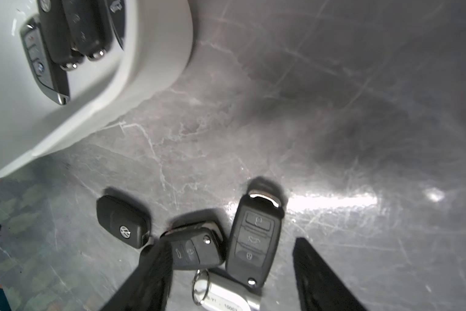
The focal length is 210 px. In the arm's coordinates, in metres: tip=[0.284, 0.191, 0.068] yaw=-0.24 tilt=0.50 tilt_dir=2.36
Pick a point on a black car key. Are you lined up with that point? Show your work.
Black car key: at (254, 237)
Going straight down, the gripper lands at: (259, 195)
Gap right in the picture ≈ -0.001 m
Gap up in the picture ≈ -0.027 m
Picture right, in the arm's axes = (cos(yaw), sin(yaw)) = (cos(-0.24), sin(-0.24)) = (0.971, -0.238)
Picture up, in the arm's axes = (-sin(yaw), cos(yaw)) = (0.238, 0.971)
Move = gap right · picture right + gap up · picture up = -0.001 · (0.971, -0.238) + (-0.027) · (0.238, 0.971) = (-0.007, -0.026) m
Target = tip + move = (0.284, 0.191) + (-0.007, -0.026) = (0.277, 0.165) m
Distance to move = √((-0.007)² + (-0.026)²) = 0.027 m
Lined up (within 0.02 m)? 0.027 ≥ 0.02, so no
